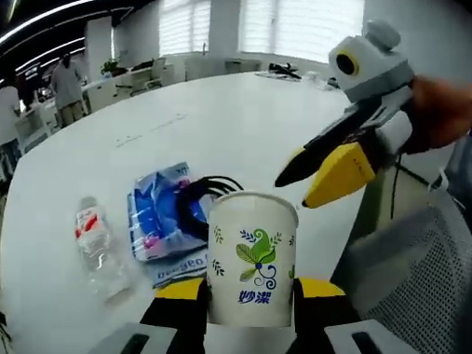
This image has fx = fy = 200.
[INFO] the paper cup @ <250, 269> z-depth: 10.3 cm
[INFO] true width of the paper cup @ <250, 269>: 5.3 cm
